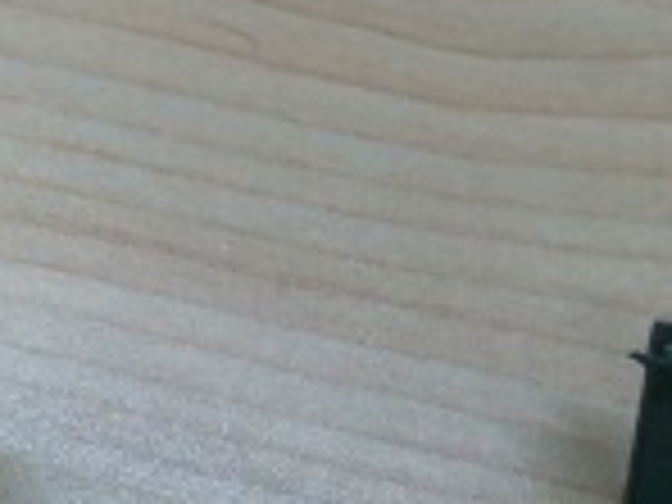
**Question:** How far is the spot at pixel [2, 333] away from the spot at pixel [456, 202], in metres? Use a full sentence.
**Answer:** From the spot at pixel [2, 333] to the spot at pixel [456, 202] it is 0.057 metres.

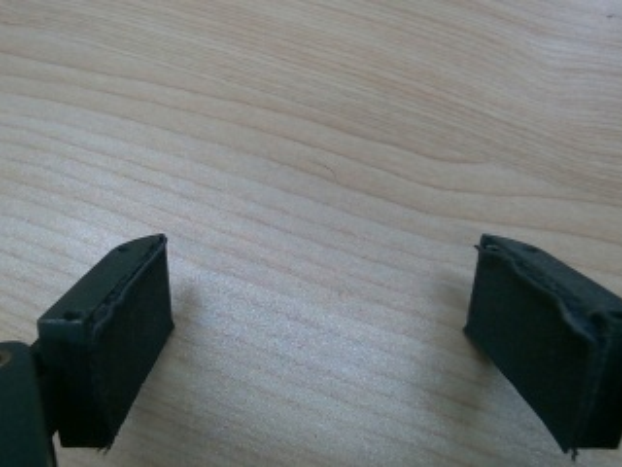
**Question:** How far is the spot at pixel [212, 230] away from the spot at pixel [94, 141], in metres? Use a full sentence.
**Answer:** From the spot at pixel [212, 230] to the spot at pixel [94, 141] it is 0.048 metres.

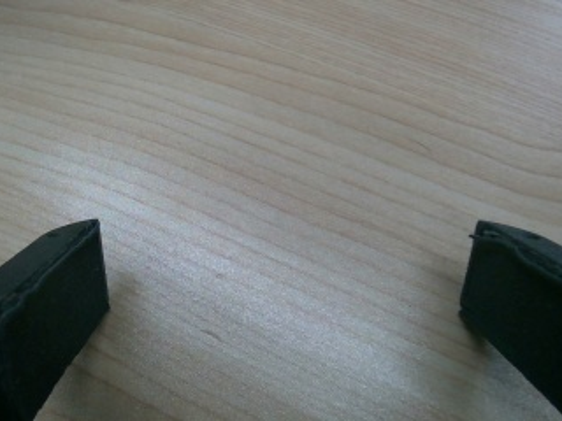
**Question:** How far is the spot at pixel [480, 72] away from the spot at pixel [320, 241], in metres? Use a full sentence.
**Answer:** From the spot at pixel [480, 72] to the spot at pixel [320, 241] it is 0.087 metres.

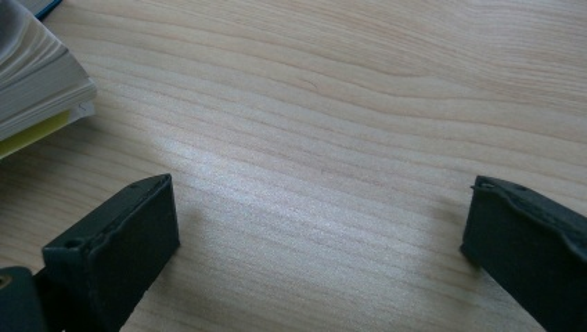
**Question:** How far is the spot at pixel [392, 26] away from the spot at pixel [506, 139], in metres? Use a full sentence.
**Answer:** From the spot at pixel [392, 26] to the spot at pixel [506, 139] it is 0.065 metres.

